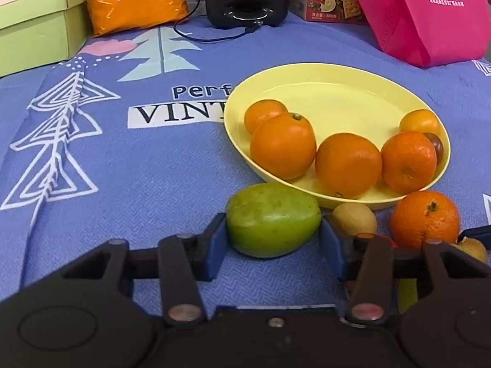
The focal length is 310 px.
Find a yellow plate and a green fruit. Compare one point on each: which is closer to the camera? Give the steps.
Yellow plate: at (341, 99), depth ≈ 29.6 cm
Green fruit: at (271, 220), depth ≈ 14.0 cm
Comparison: 14.0 < 29.6
Answer: green fruit
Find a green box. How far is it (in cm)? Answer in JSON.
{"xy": [41, 29], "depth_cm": 28.2}
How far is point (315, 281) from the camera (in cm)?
14.8
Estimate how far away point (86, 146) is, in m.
0.206
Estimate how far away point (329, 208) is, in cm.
18.0
